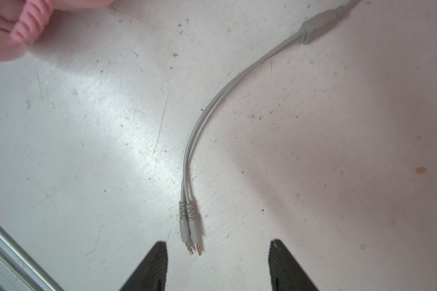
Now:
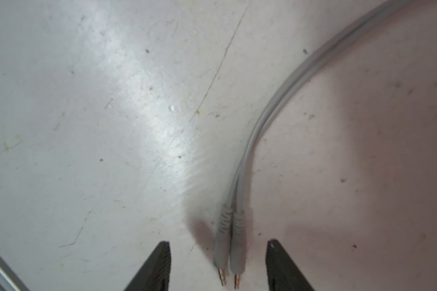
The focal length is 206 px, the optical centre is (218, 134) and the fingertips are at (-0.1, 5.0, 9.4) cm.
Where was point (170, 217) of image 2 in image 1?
[151, 217]
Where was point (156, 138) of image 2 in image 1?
[134, 171]
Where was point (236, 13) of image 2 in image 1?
[163, 98]
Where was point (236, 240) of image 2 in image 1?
[191, 221]
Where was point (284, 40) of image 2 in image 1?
[190, 106]
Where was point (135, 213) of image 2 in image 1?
[129, 220]
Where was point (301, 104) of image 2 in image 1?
[208, 136]
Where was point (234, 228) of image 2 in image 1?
[187, 214]
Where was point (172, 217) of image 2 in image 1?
[153, 217]
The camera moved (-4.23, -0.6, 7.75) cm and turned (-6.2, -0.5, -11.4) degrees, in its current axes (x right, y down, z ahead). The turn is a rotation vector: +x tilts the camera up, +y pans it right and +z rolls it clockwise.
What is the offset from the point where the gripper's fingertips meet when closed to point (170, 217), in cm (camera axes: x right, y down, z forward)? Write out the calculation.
Match in image 1: (151, 217)
Lens distortion: small
Without the rotation = (151, 217) rotated by (6.2, 0.5, 11.4) degrees = (143, 178)
Shift in y = 178 - 217 = -39 px
Pixels from centre = 178 - 134 = 44 px
Depth = (focal length · move down - pixels from centre · move ahead) / shift = (206 · (-0.6) - 44 · 7.75) / (-39) = (-123.6 - 341) / (-39) = -464.6 / (-39) = 11.9 cm
Right of the camera ≈ -2.8 cm
Down from the camera ≈ 4.5 cm
From the fingertips = (right, down, depth) - fingertips = (-2.8, 4.5, 11.9) - (-0.1, 5.0, 9.4) = (-2.7, -0.5, 2.5) cm
Would closing now pinch that exact spot? no
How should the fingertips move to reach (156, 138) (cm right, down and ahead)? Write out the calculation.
Match in image 1: (134, 171)
Lens distortion: small, but non-square pixels can throw off triangulation
Depth by eye ≈ 10.1 cm
Right of the camera = (x - centre x) · depth / focal length = (156 - 218) · 10.1 / 206 = -3.0 cm
Down from the camera = (y - centre y) · depth / focal length = (138 - 134) · 10.1 / 206 = 0.2 cm
From the fingertips = (right, down, depth) - fingertips = (-3.0, 0.2, 10.1) - (-0.1, 5.0, 9.4) = (-2.9, -4.8, 0.7) cm
Would closing now pinch that exact spot? no
